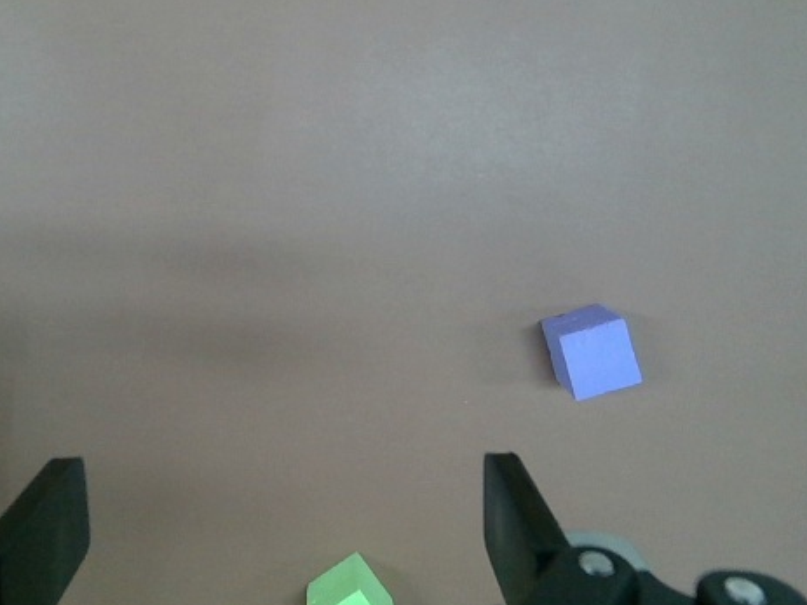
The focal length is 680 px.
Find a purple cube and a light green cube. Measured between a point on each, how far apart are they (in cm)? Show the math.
Purple cube: pixel (589, 353), depth ≈ 57.5 cm
Light green cube: pixel (349, 602), depth ≈ 60.1 cm
Offset in the image plane ≈ 30.8 cm
Depth offset = 60.1 - 57.5 = 2.6 cm
Total distance = √(offset in the image plane² + depth offset²) = √(30.8² + 2.6²) = 30.9 cm
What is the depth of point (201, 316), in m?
0.642
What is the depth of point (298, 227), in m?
0.633
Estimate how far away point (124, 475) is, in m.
0.656
